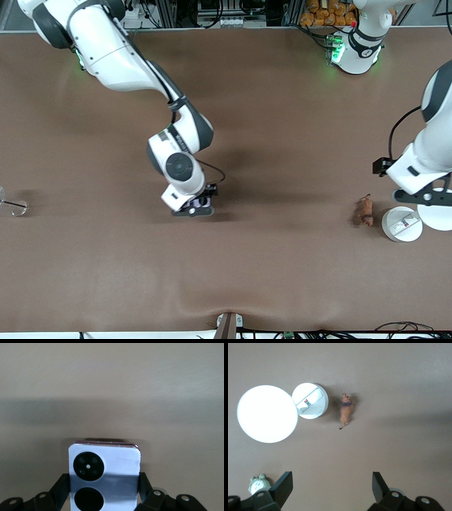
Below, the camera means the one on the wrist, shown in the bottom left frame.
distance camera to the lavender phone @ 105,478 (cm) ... 13.7
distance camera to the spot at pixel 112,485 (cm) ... 13.8
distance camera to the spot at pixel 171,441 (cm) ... 16.3
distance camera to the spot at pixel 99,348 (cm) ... 14.6
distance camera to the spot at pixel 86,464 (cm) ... 13.5
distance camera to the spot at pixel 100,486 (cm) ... 13.8
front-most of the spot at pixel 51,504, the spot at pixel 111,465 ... spot at pixel 51,504
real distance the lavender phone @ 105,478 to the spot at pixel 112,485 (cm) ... 1.1
